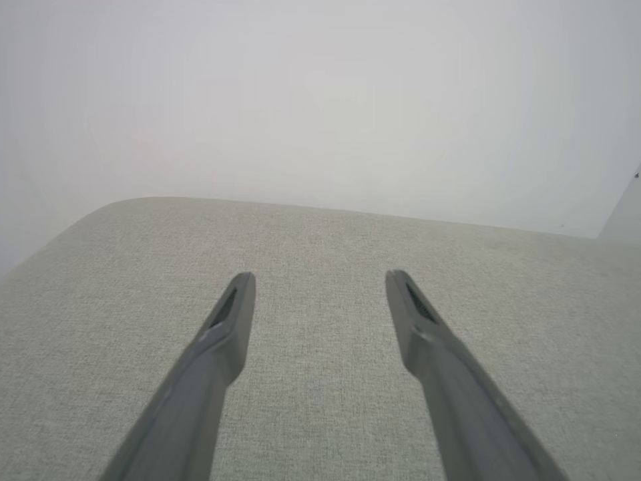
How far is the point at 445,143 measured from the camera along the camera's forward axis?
0.66 meters

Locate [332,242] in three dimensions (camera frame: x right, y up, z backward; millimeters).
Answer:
(15, -2, -415)

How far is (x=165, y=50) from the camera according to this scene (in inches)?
22.08

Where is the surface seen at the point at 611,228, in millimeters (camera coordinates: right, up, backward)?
(706, 28, -769)

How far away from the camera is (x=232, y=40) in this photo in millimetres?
553

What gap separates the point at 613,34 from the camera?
1.821ft

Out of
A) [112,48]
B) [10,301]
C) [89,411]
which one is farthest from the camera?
[112,48]

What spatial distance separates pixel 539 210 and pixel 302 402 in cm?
74.5

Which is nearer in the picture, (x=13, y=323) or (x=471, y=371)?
(x=471, y=371)

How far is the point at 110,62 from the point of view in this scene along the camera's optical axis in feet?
1.87

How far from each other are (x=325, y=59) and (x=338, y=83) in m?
0.05

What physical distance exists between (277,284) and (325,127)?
405mm

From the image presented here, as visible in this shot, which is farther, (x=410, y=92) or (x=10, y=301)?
(x=410, y=92)

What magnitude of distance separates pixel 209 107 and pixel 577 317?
642 millimetres

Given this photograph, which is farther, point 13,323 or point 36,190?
point 36,190

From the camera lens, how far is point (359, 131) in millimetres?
641

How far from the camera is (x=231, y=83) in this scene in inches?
23.23

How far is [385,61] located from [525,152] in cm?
35.3

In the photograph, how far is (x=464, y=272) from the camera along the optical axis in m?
0.38

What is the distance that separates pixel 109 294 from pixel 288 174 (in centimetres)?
43.5

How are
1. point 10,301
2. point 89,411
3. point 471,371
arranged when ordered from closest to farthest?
point 471,371, point 89,411, point 10,301

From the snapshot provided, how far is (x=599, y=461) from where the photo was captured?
218 mm

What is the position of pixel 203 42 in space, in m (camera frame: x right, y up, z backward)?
(-0.201, 0.344, -0.554)
